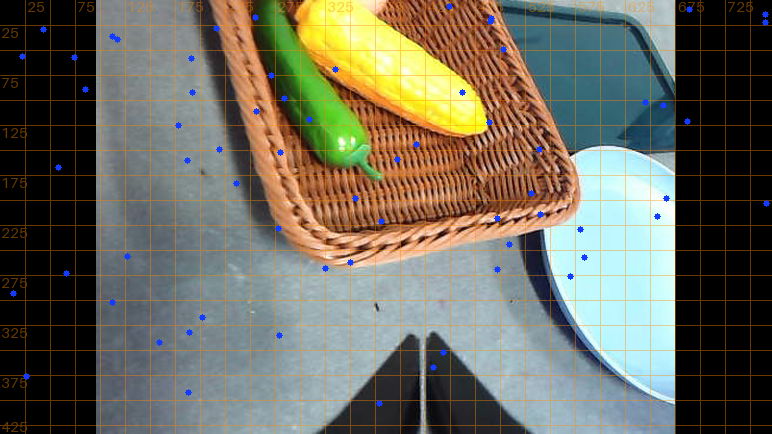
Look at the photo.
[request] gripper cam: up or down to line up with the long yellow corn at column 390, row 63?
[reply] up
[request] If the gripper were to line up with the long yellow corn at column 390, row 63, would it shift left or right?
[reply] left
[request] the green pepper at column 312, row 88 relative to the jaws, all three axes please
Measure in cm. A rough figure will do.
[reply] left 6 cm, up 3 cm and forward 21 cm
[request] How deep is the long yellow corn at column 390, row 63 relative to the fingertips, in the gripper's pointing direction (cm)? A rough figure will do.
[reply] about 24 cm
